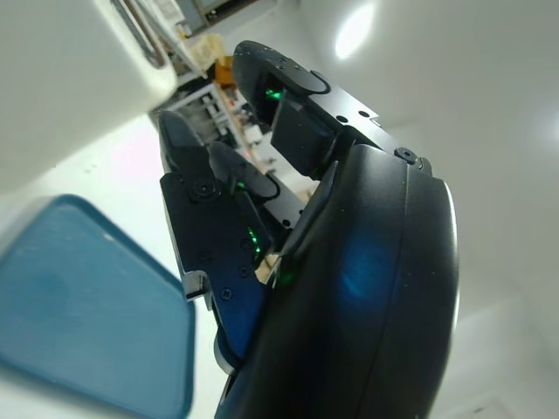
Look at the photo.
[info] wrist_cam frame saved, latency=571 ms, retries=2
Give the depth of the tray at (79,314) relative to the camera.
23 centimeters

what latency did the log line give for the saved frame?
the log gives a latency of 571 ms.

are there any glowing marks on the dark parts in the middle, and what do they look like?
yes, there are small glowing green dots on them.

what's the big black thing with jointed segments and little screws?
a robot gripper

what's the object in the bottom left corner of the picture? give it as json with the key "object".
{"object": "blue tray"}

